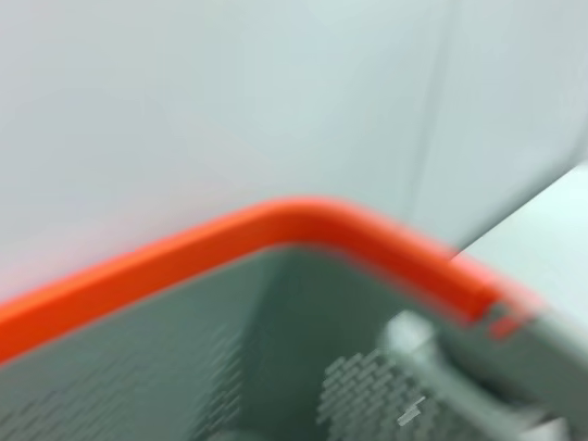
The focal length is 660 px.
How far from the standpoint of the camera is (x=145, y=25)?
285 millimetres

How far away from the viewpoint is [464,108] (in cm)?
54.9

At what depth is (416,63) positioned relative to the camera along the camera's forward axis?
0.466 meters

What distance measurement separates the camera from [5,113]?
0.837ft

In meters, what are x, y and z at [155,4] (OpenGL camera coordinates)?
(-0.059, 0.092, -0.285)

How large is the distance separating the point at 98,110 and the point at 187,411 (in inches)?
7.23

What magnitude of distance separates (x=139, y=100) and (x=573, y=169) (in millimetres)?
648

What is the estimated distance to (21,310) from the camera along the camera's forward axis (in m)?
0.275

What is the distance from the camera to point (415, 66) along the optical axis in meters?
0.467

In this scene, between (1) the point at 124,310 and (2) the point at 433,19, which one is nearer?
(1) the point at 124,310

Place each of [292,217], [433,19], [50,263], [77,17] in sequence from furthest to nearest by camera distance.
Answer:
[433,19] → [292,217] → [50,263] → [77,17]

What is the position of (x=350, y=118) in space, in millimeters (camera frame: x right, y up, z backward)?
(37, 66, -435)

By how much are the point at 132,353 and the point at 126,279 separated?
0.149 feet

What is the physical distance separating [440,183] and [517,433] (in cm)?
29.7

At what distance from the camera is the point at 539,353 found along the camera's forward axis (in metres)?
0.282

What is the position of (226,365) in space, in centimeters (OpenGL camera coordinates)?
(-3.9, -8.4, -38.0)

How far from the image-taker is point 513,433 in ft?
1.031

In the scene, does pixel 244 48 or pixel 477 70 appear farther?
pixel 477 70

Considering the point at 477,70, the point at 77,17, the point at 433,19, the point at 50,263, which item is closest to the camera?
the point at 77,17

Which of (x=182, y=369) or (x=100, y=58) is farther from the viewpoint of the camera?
(x=182, y=369)

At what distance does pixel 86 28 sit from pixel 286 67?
0.418 feet

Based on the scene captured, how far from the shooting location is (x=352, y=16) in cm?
39.0
